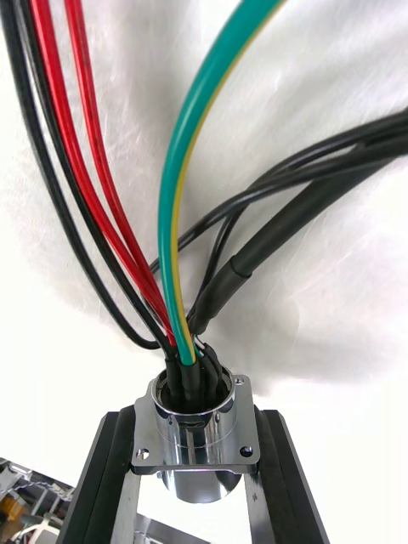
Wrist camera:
Pixel (199,472) sits 8.6 centimetres from the camera.
Along the camera's viewing axis, pixel (88,243) is 9.2 centimetres out.
Seen from the camera, pixel (79,193) lies at a depth of 6.3 centimetres.
Measured in 3D, the distance from pixel (281,437) to pixel (376,454) is 5.5 centimetres.
When pixel (376,454) and pixel (281,437) are compared by distance to the camera, the closer is pixel (281,437).
